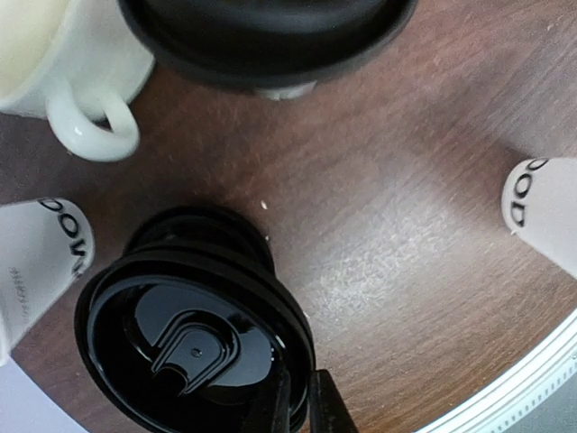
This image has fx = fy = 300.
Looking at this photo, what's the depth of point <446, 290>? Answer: 21.3 cm
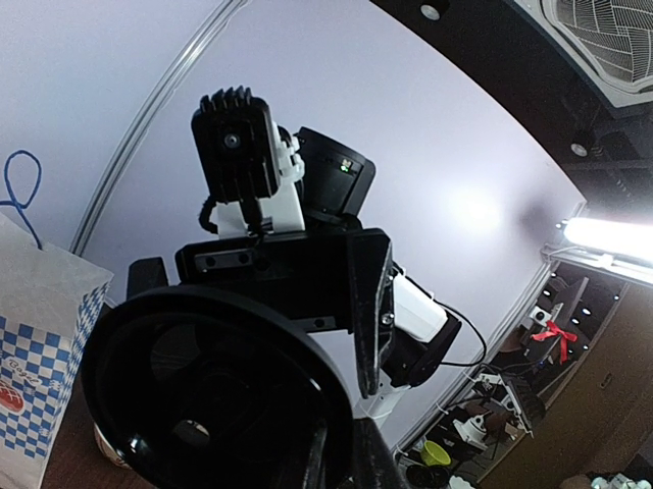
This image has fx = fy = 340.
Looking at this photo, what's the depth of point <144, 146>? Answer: 70.4 cm
